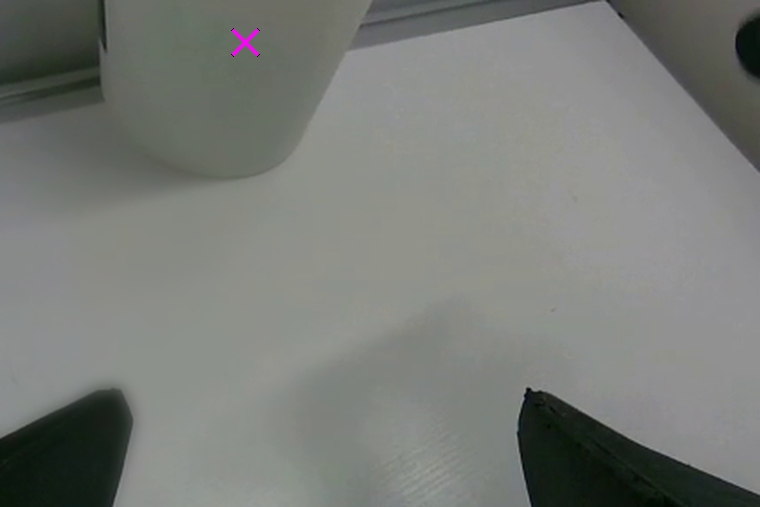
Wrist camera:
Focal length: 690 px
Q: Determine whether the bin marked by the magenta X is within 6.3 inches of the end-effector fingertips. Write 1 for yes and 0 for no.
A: 0
